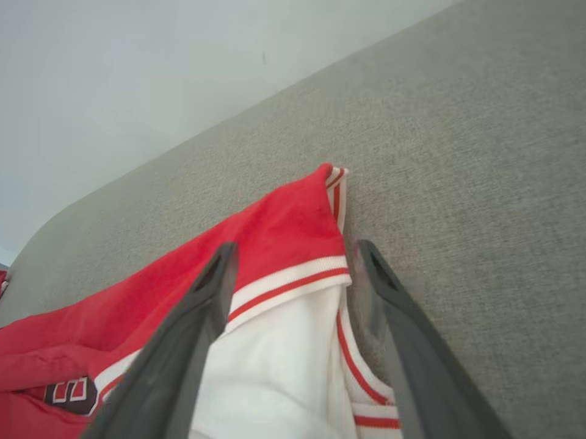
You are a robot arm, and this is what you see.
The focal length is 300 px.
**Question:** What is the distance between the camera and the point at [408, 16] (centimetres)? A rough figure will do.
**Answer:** 42 cm

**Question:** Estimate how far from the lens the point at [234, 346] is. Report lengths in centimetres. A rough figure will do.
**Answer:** 16 cm

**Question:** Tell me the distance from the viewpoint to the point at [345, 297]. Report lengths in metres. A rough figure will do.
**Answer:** 0.14 m

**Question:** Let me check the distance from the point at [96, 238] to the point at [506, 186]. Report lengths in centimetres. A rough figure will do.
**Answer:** 40 cm

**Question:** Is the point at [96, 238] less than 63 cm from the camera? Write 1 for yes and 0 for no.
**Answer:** 1

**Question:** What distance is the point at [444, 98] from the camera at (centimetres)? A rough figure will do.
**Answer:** 20 cm

